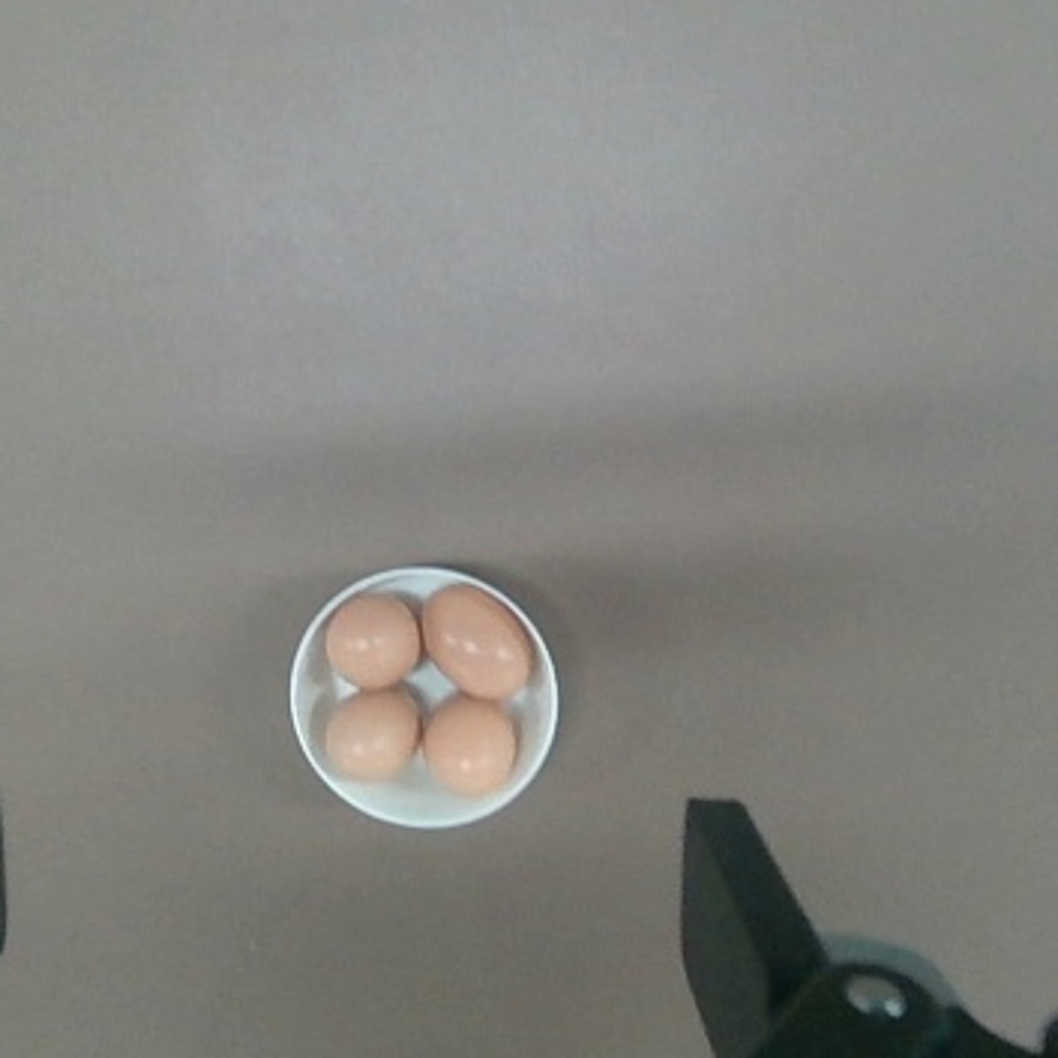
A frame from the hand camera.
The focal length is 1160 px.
Two boxes are each made to snugly fit one item, the orange-brown egg at <472, 735> or the white bowl at <412, 801>. Which box is made for the orange-brown egg at <472, 735>, the smaller box or the bigger box?
Answer: the smaller box
If the orange-brown egg at <472, 735> were laid flat and centered on top of the white bowl at <412, 801>, would it overhang the edges?
Answer: no
